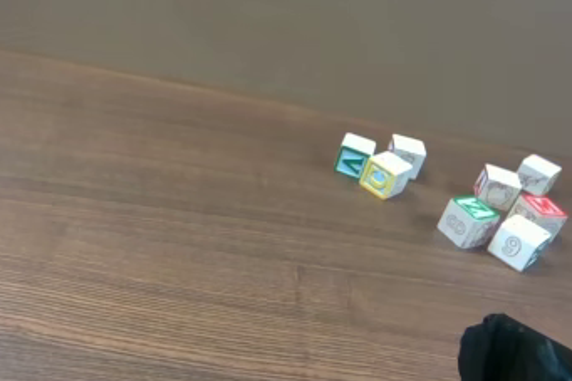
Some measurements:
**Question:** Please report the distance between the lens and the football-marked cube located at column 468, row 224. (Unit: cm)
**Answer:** 43.9 cm

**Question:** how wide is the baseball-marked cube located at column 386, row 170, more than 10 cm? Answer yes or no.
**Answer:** no

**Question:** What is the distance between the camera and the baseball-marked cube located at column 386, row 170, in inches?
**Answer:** 19.0 in

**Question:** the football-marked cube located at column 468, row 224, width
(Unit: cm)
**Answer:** 4.0 cm

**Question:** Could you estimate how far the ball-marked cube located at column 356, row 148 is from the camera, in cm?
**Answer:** 50.3 cm

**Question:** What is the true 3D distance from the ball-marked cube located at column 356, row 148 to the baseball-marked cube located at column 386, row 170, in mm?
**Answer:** 35 mm

